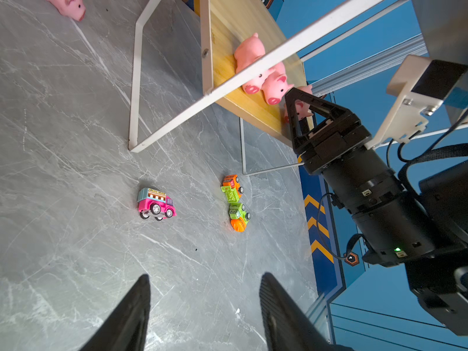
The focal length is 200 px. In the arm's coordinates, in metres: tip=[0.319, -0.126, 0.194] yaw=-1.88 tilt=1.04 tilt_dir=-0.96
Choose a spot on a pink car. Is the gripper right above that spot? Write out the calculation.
Pink car: at (154, 203)
Spot straight below the gripper: (85, 258)
Offset right in the picture ≈ 0.063 m
Offset up in the picture ≈ 0.060 m
Picture right, in the arm's axes = (cos(yaw), sin(yaw)) = (cos(-1.88), sin(-1.88)) = (-0.304, -0.953)
Picture up, in the arm's axes = (-sin(yaw), cos(yaw)) = (0.953, -0.304)
Move = offset right × picture right + offset up × picture up = 0.063 × (-0.304, -0.953) + 0.060 × (0.953, -0.304) = (0.038, -0.078) m
Target = tip + move = (0.319, -0.126) + (0.038, -0.078) = (0.357, -0.204) m
Distance to move = √(0.038² + (-0.078)²) = 0.087 m
Lined up (within 0.02 m)? 0.087 ≥ 0.02, so no
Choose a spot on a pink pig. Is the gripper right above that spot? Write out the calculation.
Pink pig: at (250, 50)
Spot straight below the gripper: (85, 258)
Offset right in the picture ≈ 0.060 m
Offset up in the picture ≈ 0.178 m
Picture right, in the arm's axes = (cos(yaw), sin(yaw)) = (cos(-1.88), sin(-1.88)) = (-0.304, -0.953)
Picture up, in the arm's axes = (-sin(yaw), cos(yaw)) = (0.953, -0.304)
Move = offset right × picture right + offset up × picture up = 0.060 × (-0.304, -0.953) + 0.178 × (0.953, -0.304) = (0.151, -0.111) m
Target = tip + move = (0.319, -0.126) + (0.151, -0.111) = (0.470, -0.237) m
Distance to move = √(0.151² + (-0.111)²) = 0.187 m
Lined up (within 0.02 m)? 0.187 ≥ 0.02, so no
